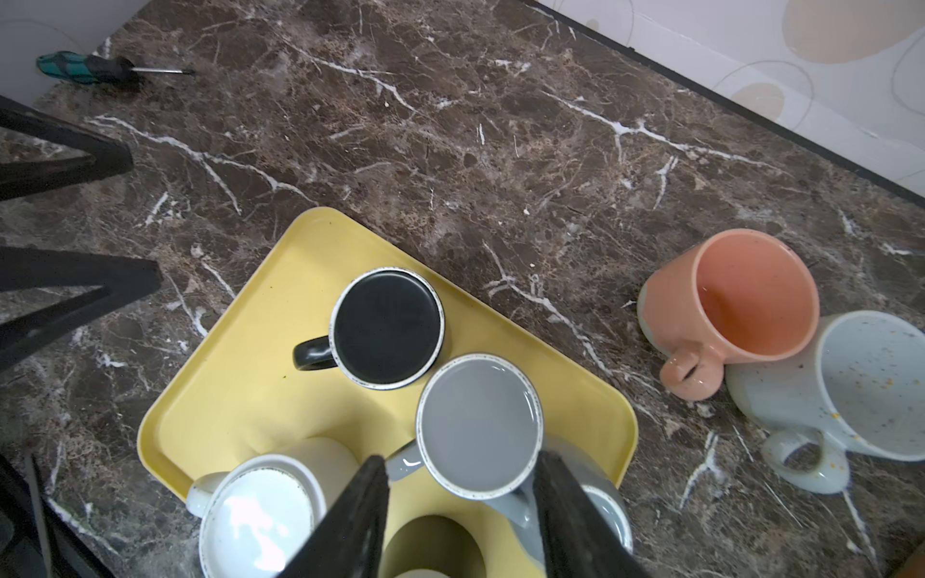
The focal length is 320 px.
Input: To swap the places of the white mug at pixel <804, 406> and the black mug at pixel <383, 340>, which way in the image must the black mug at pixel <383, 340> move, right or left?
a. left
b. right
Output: b.
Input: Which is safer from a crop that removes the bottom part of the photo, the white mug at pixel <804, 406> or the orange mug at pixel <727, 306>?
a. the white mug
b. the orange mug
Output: b.
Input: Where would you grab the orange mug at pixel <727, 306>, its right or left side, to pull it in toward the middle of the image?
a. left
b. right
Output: a.
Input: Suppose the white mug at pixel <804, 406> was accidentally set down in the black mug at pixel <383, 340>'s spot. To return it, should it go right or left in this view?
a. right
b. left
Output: a.
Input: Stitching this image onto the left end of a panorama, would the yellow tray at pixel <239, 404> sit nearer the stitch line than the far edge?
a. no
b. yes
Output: a.
